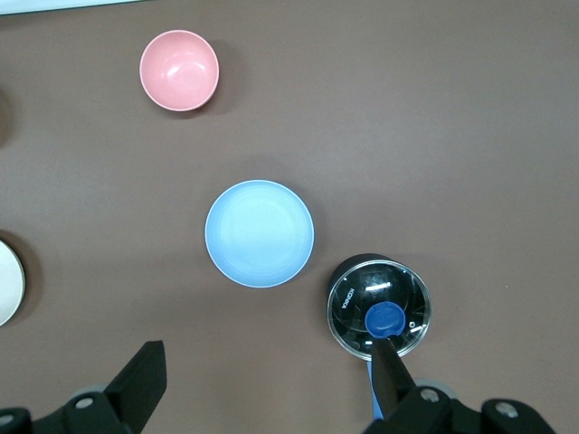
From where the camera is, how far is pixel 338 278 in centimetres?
56.8

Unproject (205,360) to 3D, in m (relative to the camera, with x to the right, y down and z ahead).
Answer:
(-0.166, 0.273, 0.671)

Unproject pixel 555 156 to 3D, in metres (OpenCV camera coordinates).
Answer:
(0.478, -0.112, 0.629)

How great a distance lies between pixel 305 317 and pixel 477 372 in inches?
13.46

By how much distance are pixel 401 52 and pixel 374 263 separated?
15.10 inches

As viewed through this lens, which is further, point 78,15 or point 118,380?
point 78,15

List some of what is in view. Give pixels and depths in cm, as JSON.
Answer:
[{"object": "blue plate", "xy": [260, 234], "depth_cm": 65.3}]

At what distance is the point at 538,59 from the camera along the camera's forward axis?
617 millimetres

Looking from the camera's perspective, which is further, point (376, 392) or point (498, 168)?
point (498, 168)

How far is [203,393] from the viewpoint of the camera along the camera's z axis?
0.67 metres

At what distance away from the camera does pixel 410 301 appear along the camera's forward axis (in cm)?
53.9

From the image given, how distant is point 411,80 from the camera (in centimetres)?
63.0

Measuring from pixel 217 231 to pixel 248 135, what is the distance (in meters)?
0.19

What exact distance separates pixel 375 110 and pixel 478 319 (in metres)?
0.43

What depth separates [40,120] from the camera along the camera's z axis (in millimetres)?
657

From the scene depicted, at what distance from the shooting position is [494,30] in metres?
0.62

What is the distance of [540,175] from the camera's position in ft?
2.08

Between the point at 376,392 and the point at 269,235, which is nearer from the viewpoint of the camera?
the point at 376,392
